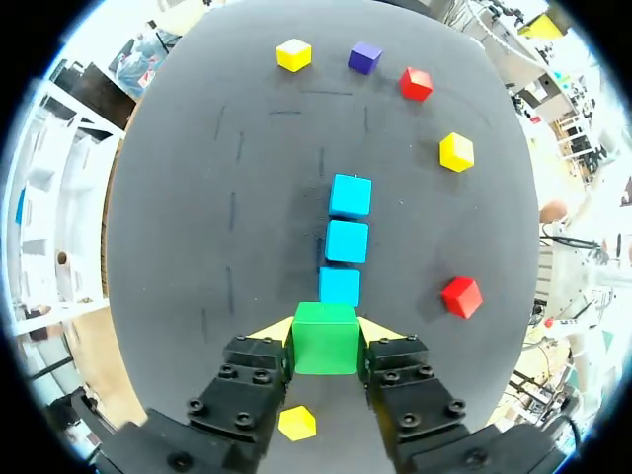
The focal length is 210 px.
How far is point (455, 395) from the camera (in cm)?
19.6
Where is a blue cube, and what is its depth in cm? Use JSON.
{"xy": [350, 201], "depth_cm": 16.1}
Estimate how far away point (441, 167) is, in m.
0.20
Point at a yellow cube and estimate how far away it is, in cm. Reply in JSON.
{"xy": [455, 147], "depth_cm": 16.9}
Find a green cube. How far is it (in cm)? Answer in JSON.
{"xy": [326, 330], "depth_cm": 9.1}
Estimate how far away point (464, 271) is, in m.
0.20
